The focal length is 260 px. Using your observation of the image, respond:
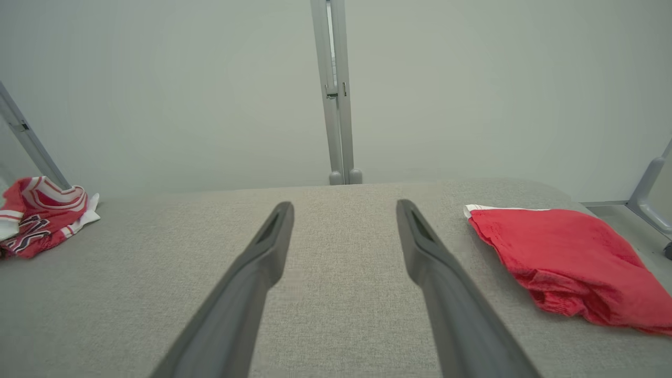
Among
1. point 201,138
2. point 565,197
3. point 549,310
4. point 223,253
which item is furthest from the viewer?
point 201,138

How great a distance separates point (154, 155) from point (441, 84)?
854 millimetres

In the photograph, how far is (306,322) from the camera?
0.823ft

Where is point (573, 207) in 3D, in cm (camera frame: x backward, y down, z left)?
(-38.2, 3.1, -36.5)

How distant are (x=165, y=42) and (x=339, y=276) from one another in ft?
2.352

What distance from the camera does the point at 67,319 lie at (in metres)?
0.277

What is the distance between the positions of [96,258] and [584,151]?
1.112 metres

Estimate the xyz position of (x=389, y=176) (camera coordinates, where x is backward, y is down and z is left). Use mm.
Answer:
(-787, -32, -165)

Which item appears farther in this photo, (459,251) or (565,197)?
(565,197)

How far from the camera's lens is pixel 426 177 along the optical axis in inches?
30.64

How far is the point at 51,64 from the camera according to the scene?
2.162ft

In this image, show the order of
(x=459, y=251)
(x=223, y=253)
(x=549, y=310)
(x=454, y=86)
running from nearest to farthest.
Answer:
(x=549, y=310) → (x=459, y=251) → (x=223, y=253) → (x=454, y=86)

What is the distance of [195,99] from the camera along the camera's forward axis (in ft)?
2.290

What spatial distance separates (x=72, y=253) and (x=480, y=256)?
0.579 meters

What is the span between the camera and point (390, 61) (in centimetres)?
63.2

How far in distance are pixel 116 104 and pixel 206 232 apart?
2.028 feet

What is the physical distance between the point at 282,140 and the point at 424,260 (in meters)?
0.706

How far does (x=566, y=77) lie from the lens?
609mm

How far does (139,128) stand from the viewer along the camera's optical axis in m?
0.747

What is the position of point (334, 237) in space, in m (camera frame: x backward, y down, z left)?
(-0.351, 0.068, 0.001)

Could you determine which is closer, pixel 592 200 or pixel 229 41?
pixel 229 41

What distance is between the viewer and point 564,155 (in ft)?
2.313

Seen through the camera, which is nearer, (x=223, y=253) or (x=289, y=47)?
(x=223, y=253)
